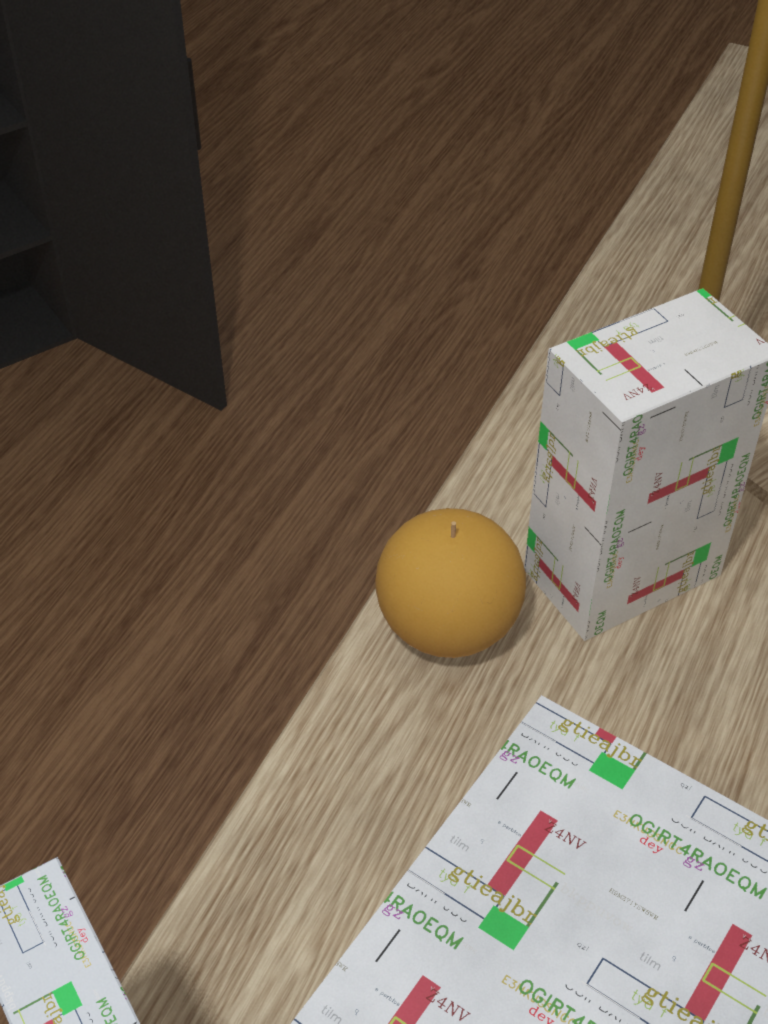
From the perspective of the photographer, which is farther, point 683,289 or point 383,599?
point 683,289

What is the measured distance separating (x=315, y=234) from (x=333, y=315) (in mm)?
218

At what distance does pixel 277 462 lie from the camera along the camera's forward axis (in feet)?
6.38

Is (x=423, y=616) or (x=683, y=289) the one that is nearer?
(x=423, y=616)

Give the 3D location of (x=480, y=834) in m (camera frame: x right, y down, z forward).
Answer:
(0.049, 0.162, 0.689)

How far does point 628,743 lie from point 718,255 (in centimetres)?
27.6

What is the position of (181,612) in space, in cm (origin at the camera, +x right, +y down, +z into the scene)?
(-26.0, 12.9, 176.0)

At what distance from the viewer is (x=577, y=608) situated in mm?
764

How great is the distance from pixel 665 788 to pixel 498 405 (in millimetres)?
299

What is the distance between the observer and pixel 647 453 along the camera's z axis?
0.68 meters

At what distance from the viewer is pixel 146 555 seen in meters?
1.83

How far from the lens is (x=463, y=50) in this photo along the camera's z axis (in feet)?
8.96

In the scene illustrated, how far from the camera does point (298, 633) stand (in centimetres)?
173.6

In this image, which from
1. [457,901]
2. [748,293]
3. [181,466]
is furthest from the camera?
[181,466]

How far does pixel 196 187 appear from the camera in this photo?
1736mm

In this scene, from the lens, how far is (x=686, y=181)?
108.2 centimetres

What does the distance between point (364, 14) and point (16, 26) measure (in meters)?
1.24

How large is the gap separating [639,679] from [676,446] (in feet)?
0.47

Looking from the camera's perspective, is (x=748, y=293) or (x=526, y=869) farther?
(x=748, y=293)

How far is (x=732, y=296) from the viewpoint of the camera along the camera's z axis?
3.226ft

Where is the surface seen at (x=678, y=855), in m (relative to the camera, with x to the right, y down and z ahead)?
(0.146, 0.171, 0.681)

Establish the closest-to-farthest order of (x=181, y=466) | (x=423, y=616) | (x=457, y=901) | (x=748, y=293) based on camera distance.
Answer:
(x=457, y=901), (x=423, y=616), (x=748, y=293), (x=181, y=466)

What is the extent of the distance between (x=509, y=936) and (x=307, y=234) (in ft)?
5.91
